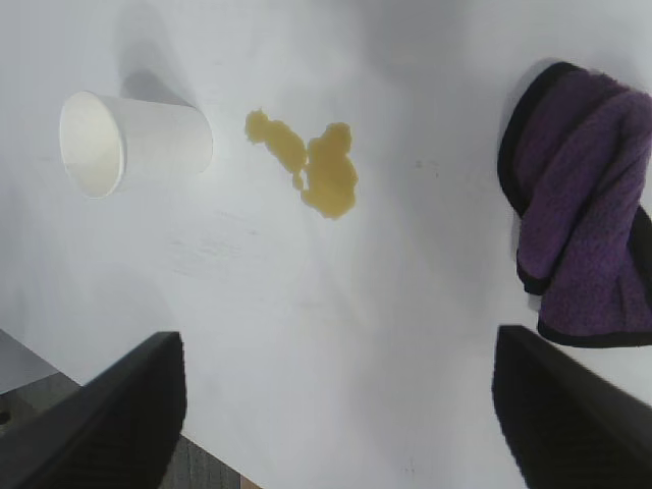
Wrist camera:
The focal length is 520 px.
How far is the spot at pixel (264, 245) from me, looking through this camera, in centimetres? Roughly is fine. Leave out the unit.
36
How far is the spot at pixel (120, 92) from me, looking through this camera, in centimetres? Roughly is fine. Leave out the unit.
43
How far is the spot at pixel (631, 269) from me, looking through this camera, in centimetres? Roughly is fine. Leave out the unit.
21
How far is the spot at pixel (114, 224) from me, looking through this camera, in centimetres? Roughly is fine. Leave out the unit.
46
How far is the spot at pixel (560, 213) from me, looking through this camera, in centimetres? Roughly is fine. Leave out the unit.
21
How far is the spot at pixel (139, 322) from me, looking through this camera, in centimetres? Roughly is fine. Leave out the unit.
46
